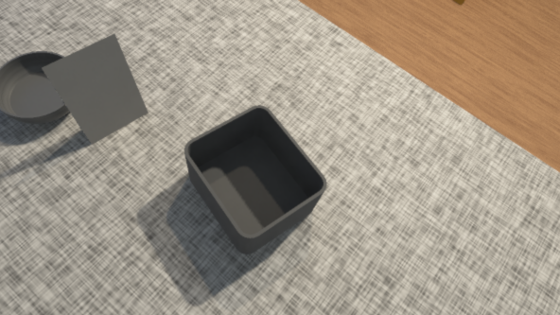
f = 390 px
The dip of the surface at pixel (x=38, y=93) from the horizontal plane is 0°.
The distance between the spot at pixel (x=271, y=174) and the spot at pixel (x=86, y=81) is 7.2 inches.
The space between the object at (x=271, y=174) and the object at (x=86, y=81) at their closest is 3.1 inches.
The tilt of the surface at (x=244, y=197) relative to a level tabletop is 0°.
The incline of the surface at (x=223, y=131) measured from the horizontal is 89°.
